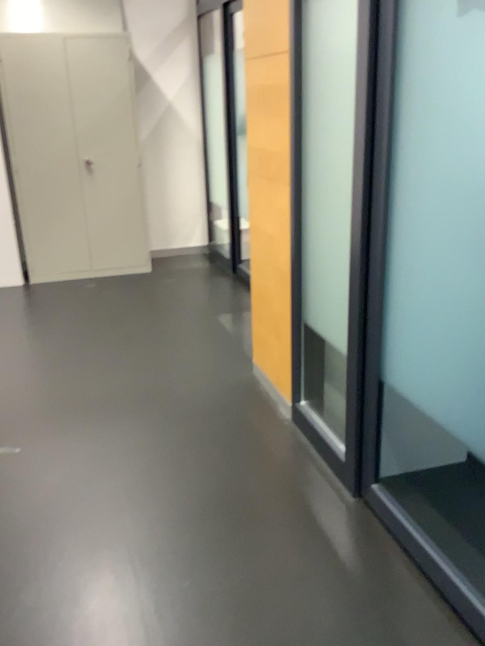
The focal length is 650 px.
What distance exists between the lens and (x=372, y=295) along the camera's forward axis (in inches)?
80.2

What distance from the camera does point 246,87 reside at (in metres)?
2.95

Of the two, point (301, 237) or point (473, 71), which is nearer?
point (473, 71)

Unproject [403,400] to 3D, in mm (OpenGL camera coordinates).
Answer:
(607, -293, -2428)

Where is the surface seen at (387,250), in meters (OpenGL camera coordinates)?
(0.46, 0.23, -2.03)

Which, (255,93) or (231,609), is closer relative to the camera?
(231,609)

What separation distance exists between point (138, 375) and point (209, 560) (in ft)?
5.10

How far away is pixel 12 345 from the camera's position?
3.99m

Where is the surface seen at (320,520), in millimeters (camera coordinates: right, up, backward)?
(275, -699, -2283)

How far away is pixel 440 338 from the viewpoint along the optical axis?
5.87ft

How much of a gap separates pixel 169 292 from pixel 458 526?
314cm

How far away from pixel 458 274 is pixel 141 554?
135cm

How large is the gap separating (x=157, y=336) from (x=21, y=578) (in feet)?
7.05

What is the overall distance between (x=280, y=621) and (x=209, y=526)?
50 centimetres

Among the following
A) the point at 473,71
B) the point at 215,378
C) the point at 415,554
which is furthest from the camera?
the point at 215,378

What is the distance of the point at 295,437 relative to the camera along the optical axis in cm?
287

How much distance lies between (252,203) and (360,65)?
132 cm

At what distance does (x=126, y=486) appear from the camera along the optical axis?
2524 mm

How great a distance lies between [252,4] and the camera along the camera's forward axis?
283 centimetres

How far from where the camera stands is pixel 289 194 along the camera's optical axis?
268 centimetres

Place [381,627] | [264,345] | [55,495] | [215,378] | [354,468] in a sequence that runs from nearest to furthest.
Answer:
[381,627] < [354,468] < [55,495] < [264,345] < [215,378]

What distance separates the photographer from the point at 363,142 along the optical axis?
1.91 metres

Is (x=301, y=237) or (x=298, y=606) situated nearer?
(x=298, y=606)
